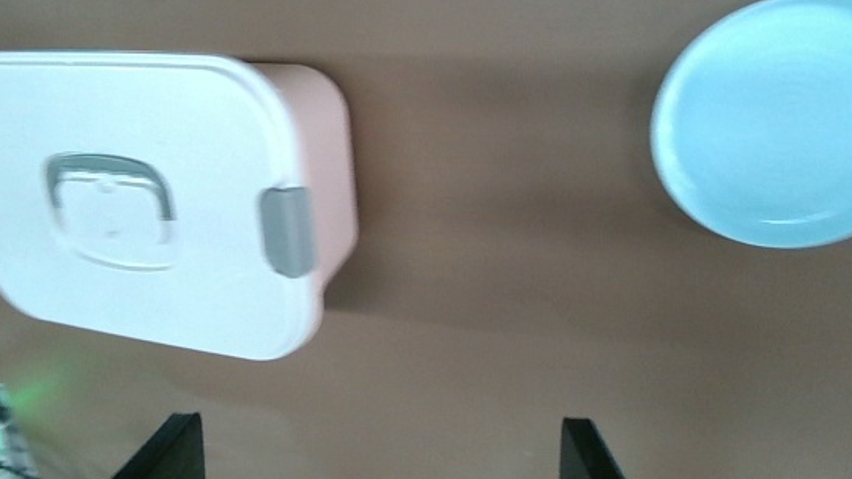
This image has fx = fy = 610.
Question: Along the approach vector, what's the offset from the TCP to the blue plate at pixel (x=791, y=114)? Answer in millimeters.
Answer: Approximately 285 mm

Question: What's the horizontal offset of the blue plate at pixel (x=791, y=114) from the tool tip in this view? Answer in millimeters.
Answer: Right 276 mm

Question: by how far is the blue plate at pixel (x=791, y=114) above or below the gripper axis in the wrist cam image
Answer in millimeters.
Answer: Up 97 mm

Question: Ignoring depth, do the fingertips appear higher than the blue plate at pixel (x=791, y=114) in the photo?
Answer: No

